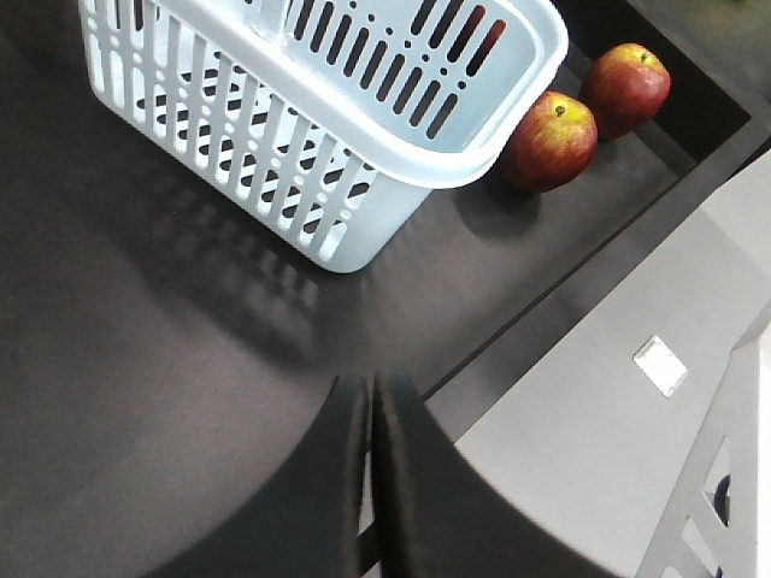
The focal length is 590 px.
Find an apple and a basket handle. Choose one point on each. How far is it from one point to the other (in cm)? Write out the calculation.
Apple: pixel (624, 89), depth ≈ 52.5 cm
Basket handle: pixel (269, 21), depth ≈ 46.1 cm
Difference in the image plane ≈ 30.3 cm
Depth difference = 52.5 - 46.1 = 6.4 cm
Distance = √(difference in the image plane² + depth difference²) = √(30.3² + 6.4²) = 31.0 cm
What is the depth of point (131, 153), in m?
0.39
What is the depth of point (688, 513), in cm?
36.4
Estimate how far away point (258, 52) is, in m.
0.26
